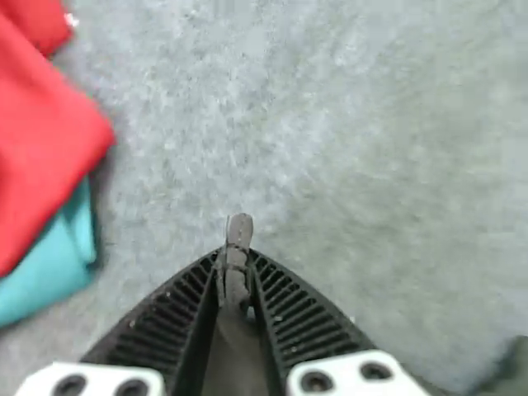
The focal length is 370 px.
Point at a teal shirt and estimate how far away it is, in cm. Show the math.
Location: (49, 264)
Edge pixels: (33, 243), (84, 285)
Size in the image = √((84 − 33)² + (285 − 243)²) = 66 px
Real size ≈ 2.7 cm
Distance from the camera = focal length × real size / size in the image = 370 × 2.7 / 66 = 15.1 cm
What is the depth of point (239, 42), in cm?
17.9
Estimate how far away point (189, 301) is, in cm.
10.0
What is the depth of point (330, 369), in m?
0.072
